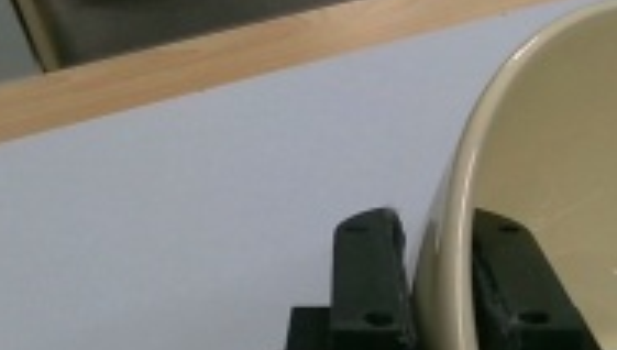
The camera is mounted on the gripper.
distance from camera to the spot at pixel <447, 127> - 38 centimetres
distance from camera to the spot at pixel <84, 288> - 31 centimetres
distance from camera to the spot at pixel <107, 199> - 36 centimetres
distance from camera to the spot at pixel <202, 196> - 35 centimetres
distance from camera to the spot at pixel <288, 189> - 35 centimetres
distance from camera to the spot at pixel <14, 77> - 143 centimetres
